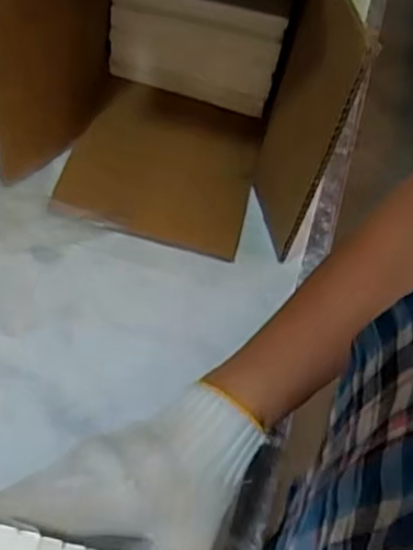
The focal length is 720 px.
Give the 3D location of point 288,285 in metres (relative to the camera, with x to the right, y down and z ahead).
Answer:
(0.065, 0.008, 0.585)

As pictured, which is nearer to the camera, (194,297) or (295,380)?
(295,380)

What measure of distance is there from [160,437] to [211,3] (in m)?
0.380

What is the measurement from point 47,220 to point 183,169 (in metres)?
0.138

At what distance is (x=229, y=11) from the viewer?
60.5 centimetres

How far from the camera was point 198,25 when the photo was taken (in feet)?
2.026

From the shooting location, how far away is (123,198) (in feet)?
2.096

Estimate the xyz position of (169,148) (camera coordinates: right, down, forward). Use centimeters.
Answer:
(-3.4, -11.5, 64.7)

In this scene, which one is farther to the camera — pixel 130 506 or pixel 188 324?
pixel 188 324

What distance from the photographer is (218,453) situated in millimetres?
382

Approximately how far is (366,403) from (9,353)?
1.054 feet

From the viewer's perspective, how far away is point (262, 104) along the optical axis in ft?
2.176

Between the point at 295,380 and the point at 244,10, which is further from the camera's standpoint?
the point at 244,10

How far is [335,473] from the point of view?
266 millimetres

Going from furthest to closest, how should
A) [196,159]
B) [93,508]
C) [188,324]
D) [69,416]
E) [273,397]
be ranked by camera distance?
1. [196,159]
2. [188,324]
3. [69,416]
4. [273,397]
5. [93,508]

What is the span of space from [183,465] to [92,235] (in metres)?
0.257

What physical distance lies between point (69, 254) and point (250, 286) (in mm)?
148

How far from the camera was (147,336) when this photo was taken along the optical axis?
53.9cm

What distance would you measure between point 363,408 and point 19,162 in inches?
15.90

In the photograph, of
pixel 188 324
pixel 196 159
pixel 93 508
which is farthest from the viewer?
pixel 196 159

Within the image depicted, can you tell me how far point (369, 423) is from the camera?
0.839 feet

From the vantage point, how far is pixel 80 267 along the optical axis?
567 millimetres

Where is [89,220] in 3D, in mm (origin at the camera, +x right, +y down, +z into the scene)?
(-96, -44, 578)
